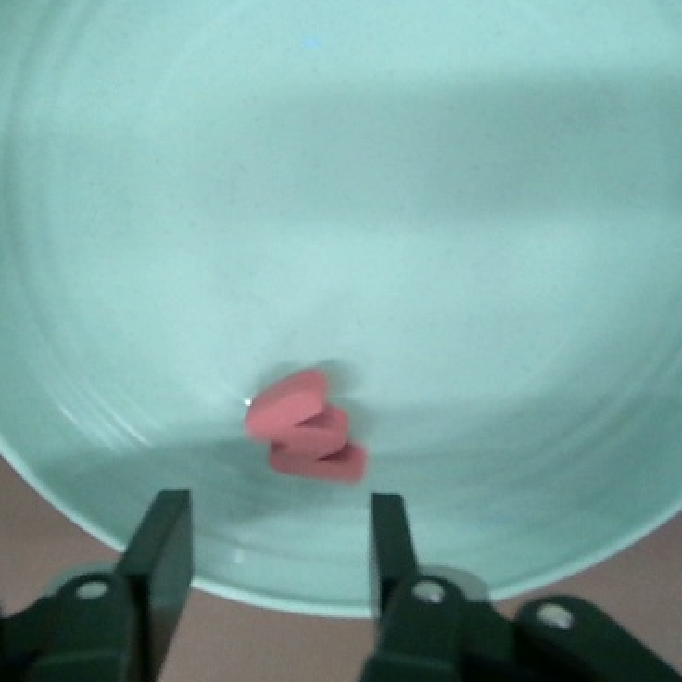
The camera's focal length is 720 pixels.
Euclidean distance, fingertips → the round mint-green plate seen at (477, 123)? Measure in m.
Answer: Approximately 0.103 m.
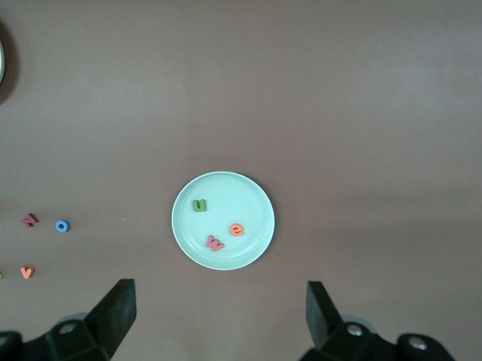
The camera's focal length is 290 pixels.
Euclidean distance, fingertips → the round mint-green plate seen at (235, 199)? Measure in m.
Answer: Approximately 0.407 m.
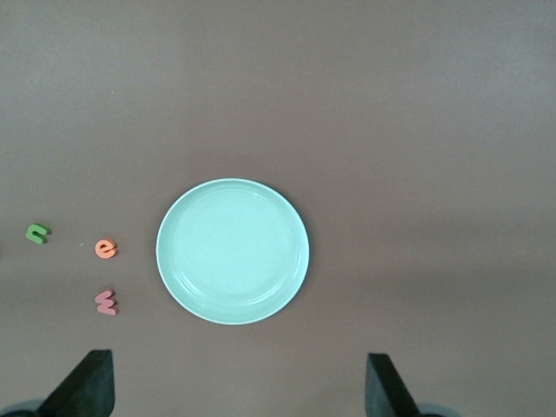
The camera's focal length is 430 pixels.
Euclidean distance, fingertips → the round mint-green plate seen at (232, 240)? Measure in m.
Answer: Approximately 0.415 m.
